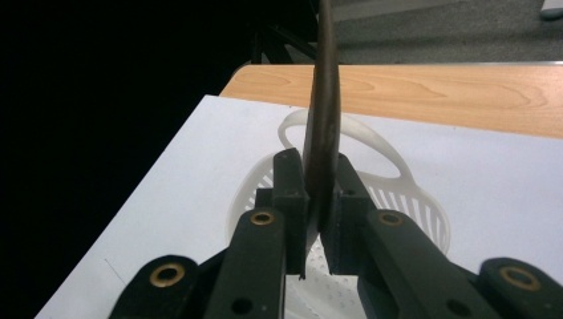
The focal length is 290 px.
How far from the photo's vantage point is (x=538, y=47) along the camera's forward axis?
3.180 feet

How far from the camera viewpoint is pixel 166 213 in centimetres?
39.3

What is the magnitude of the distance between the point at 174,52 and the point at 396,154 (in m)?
1.116

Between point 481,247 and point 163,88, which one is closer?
point 481,247

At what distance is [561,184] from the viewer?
0.667ft

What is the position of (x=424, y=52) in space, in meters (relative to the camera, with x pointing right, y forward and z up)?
(0.597, 1.196, 0.444)

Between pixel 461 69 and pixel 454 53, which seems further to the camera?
pixel 454 53

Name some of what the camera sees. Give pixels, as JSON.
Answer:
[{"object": "basket", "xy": [425, 205]}, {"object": "spatula", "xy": [323, 113]}]

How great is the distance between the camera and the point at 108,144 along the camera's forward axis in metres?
0.972

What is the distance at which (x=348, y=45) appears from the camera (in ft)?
4.763

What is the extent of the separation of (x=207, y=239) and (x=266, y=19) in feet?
4.157

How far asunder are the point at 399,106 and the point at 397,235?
298mm

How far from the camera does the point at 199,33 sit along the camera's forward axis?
1.146 meters

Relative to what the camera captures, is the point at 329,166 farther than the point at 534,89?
No

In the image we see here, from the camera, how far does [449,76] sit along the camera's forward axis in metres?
0.322

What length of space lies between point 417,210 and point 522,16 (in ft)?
4.330

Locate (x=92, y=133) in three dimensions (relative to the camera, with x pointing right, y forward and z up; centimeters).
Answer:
(-60.9, 92.6, 8.2)

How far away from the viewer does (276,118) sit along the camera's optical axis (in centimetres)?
39.4
